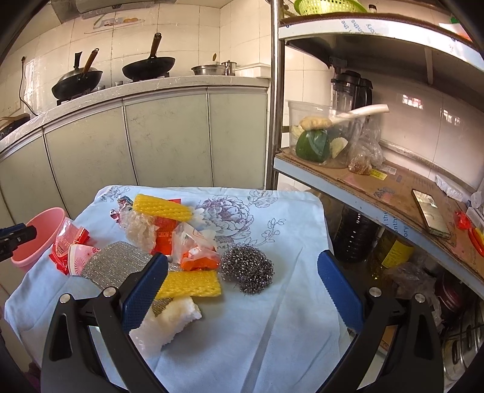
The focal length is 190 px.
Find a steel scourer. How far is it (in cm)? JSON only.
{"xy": [248, 269], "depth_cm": 19.5}
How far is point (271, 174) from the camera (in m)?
0.57
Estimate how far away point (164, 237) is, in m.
0.25
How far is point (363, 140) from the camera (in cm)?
41.4
